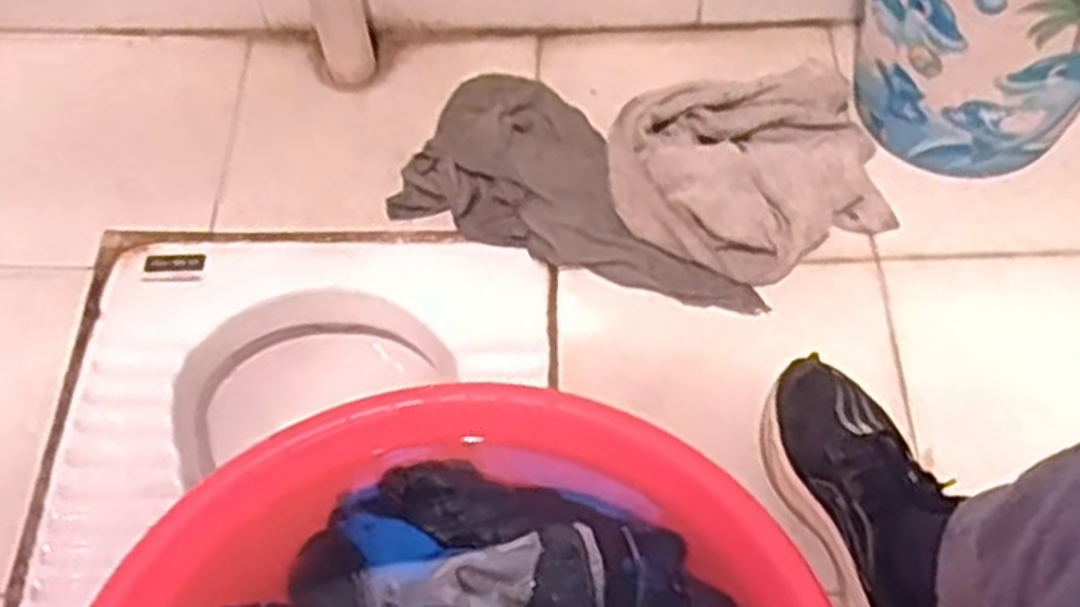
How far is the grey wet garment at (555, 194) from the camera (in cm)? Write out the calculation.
Opposite edges: (386, 200), (768, 310)
Actual size ≈ 37.7 cm
Apparent size = √((768 - 386)² + (310 - 200)²) = 398 px
Focal length ≈ 1080 px
Depth = focal length × actual size / apparent size = 1080 × 37.7 / 398 = 102.3 cm
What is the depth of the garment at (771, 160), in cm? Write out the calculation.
Opposite edges: (619, 217), (869, 136)
Actual size ≈ 24.4 cm
Apparent size = √((869 - 619)² + (217 - 136)²) = 263 px
Depth = focal length × actual size / apparent size = 1080 × 24.4 / 263 = 100.2 cm
